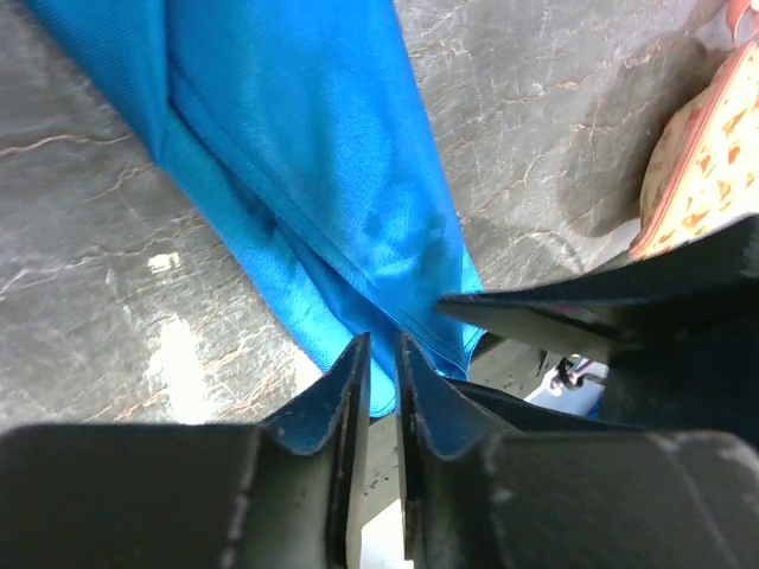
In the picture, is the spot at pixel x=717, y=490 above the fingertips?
no
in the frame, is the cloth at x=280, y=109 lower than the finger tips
no
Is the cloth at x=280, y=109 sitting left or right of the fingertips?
left
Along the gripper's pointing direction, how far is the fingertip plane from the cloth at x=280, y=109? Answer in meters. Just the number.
0.043
